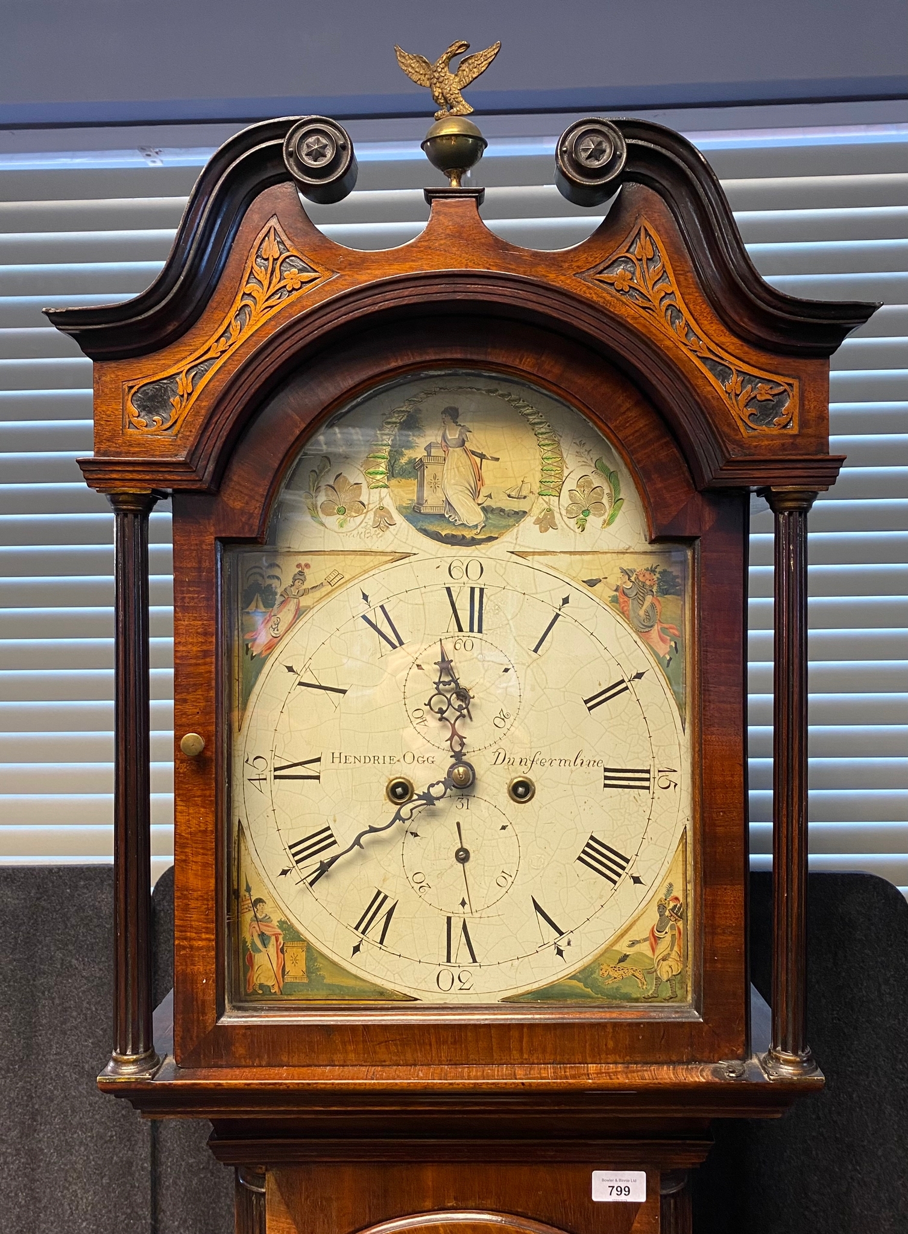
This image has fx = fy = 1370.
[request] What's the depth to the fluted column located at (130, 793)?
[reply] roughly 95.6 cm
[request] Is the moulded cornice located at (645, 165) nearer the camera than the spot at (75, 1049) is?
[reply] yep
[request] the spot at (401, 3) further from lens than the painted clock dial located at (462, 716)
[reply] yep
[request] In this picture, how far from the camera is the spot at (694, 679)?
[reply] roughly 98.1 cm
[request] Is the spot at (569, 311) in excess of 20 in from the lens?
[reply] yep
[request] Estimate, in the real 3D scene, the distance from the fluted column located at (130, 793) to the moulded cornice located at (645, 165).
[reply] roughly 56.6 cm
